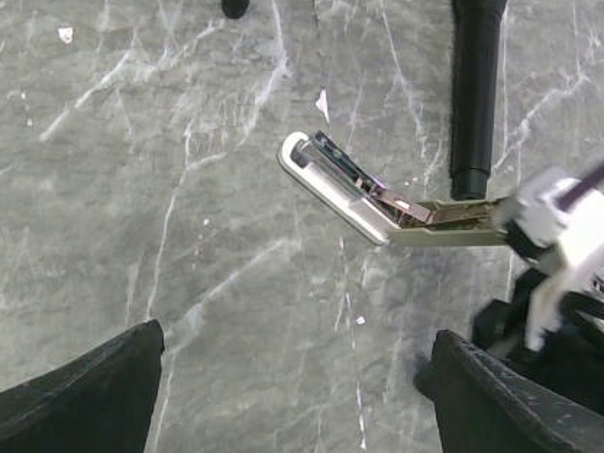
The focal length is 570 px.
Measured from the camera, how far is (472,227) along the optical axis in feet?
1.176

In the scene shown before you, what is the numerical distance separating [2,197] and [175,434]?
159mm

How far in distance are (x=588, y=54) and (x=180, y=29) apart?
486 millimetres

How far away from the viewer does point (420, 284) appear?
43.2 cm

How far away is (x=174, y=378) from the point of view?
32.1 centimetres

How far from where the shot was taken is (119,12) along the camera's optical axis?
36.5cm

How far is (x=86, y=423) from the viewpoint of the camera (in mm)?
101

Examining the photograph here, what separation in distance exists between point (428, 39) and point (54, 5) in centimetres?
30.5

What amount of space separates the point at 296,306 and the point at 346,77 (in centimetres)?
18.8

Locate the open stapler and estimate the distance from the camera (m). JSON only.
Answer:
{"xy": [357, 203], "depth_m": 0.396}

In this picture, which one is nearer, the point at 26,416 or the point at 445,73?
the point at 26,416

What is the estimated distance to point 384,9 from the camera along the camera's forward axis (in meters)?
0.489

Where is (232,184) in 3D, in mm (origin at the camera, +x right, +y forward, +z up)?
(-45, 373, 27)

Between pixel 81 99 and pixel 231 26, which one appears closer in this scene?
pixel 81 99

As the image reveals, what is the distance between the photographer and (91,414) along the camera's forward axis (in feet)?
0.339

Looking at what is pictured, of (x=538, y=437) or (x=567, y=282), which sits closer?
(x=538, y=437)

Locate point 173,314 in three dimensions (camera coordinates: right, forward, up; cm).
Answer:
(-7.5, 33.1, -5.2)

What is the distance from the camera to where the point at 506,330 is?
277 millimetres
